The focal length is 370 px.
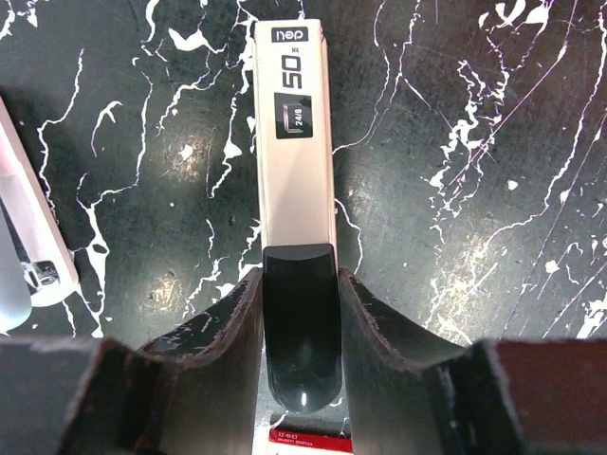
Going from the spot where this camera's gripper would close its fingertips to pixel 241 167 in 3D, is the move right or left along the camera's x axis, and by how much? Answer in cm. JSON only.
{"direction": "left", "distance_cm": 2.9}

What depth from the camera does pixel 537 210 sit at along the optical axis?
181 millimetres

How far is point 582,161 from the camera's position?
17.6 centimetres

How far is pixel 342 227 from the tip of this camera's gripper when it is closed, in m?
0.04

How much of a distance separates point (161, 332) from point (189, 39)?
0.469 feet

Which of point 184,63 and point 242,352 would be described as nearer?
point 242,352

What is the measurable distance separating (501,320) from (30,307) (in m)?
0.22

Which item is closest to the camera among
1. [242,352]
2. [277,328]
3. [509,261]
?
[242,352]

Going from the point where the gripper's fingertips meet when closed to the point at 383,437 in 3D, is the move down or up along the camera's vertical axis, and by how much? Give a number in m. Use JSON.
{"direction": "down", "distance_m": 0.020}

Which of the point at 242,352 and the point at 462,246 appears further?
the point at 462,246

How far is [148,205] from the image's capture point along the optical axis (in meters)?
0.18

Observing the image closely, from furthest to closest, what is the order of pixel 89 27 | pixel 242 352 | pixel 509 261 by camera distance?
pixel 509 261 → pixel 89 27 → pixel 242 352

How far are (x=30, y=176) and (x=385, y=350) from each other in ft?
0.59

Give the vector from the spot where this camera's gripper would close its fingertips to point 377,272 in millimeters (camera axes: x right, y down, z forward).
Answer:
(37, 1, 38)

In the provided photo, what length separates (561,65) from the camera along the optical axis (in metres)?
0.17

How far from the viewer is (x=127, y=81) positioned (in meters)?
0.17

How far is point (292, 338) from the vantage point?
137 mm

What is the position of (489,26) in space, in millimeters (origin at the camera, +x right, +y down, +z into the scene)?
(80, -91, 162)

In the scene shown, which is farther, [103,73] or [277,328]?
[103,73]

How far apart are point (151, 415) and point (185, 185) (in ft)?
0.48

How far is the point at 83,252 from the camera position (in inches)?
7.21

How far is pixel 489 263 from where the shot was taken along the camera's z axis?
0.614ft

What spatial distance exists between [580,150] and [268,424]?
213mm

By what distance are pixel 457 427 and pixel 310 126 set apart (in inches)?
4.35

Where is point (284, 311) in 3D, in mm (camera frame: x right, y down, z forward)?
(-8, 29, 136)

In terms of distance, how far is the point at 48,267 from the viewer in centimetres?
17.6

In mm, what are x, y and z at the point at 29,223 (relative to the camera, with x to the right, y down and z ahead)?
(-130, -4, 172)
